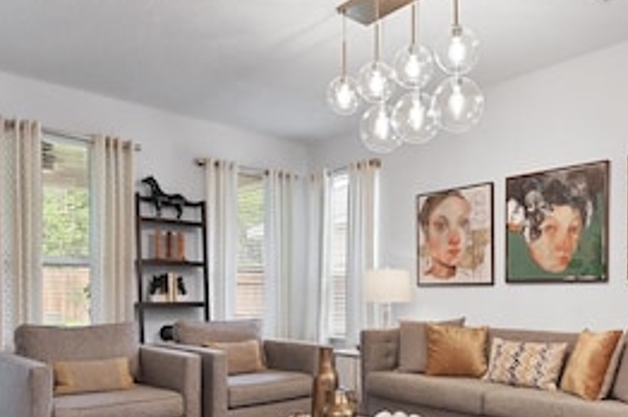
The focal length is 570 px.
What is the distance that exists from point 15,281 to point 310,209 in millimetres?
2789

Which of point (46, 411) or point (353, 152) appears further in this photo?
point (353, 152)

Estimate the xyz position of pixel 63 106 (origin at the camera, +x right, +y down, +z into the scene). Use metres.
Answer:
(-1.91, -0.74, 5.19)

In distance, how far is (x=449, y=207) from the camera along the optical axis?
475 centimetres

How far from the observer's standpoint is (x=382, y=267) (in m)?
5.36

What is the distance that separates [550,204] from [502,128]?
78 cm

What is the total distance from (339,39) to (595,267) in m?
2.28

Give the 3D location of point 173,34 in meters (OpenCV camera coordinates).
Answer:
(-0.82, -1.05, 4.07)

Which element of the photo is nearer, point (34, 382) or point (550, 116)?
point (34, 382)

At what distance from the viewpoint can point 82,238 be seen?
512cm

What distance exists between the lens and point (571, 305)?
3747 mm

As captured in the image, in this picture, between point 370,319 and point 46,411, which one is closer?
point 46,411

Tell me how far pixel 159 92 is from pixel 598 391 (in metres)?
4.12

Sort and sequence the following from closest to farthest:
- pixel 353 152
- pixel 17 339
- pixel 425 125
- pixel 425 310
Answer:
pixel 425 125 → pixel 17 339 → pixel 425 310 → pixel 353 152

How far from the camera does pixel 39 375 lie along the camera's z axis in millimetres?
3065

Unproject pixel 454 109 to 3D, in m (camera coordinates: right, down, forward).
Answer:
(0.65, -0.42, 2.55)

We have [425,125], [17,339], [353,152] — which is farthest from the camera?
[353,152]

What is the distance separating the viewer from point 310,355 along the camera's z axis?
4.22m

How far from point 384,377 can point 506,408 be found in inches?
41.5

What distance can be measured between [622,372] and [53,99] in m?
4.69

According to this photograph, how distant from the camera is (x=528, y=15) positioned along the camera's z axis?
3435mm

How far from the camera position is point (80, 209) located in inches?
203

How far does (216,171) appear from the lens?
5823 millimetres
